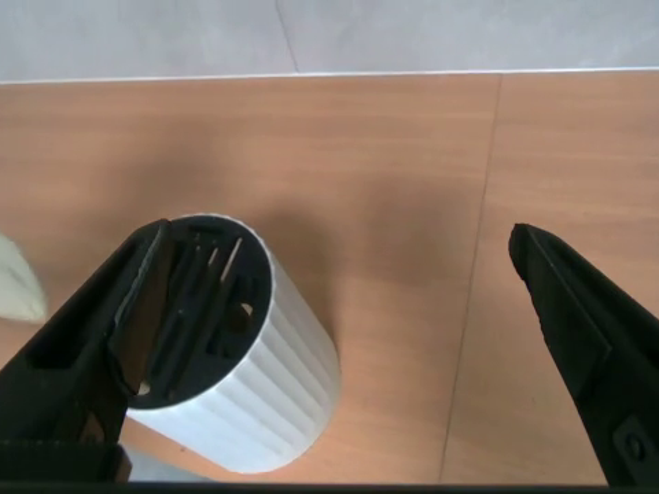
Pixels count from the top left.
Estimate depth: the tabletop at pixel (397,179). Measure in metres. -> 0.575 m
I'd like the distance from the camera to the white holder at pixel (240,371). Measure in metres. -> 0.269 m
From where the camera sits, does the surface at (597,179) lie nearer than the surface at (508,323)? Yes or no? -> no
